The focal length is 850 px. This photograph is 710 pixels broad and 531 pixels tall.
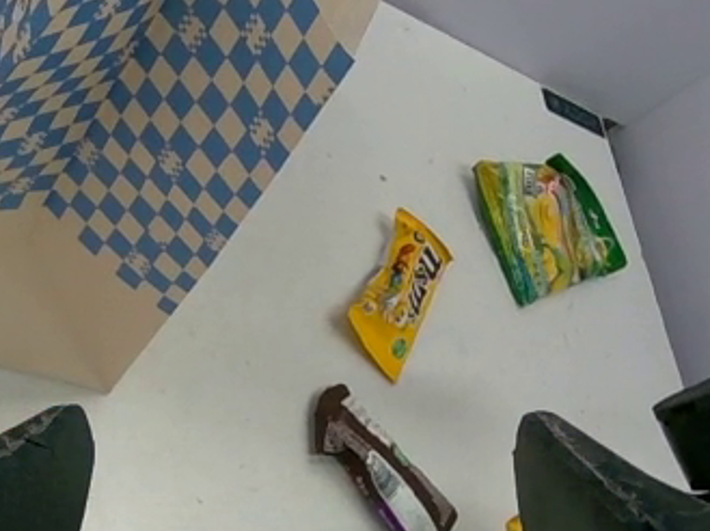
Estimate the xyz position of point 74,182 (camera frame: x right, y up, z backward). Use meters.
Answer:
(-0.123, 0.036, -0.370)

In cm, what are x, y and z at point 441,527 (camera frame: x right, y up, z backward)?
(5.8, -17.7, -56.2)

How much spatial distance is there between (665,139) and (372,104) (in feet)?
1.495

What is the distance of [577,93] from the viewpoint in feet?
3.326

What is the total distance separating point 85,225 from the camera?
378 mm

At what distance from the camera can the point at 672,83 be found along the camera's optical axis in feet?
3.336

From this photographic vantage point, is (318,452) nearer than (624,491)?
No

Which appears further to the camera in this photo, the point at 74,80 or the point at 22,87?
the point at 74,80

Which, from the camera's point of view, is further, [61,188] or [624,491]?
[61,188]

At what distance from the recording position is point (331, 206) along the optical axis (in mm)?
657

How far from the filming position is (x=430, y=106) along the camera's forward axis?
0.808 meters

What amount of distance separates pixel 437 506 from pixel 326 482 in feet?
0.270

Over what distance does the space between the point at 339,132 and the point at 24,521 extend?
606 mm

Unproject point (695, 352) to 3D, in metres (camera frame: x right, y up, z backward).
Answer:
(0.378, -0.098, -0.944)

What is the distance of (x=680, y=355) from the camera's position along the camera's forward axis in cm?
95.7

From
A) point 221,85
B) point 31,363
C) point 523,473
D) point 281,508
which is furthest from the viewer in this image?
point 281,508

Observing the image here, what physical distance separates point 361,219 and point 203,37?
1.237 feet

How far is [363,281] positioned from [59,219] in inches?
11.60

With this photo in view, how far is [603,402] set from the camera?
0.774 m

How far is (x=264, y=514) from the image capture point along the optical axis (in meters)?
0.492

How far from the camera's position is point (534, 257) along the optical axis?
0.766 meters

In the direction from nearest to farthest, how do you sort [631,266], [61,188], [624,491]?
[624,491] → [61,188] → [631,266]

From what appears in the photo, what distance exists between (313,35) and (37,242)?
19.0 centimetres
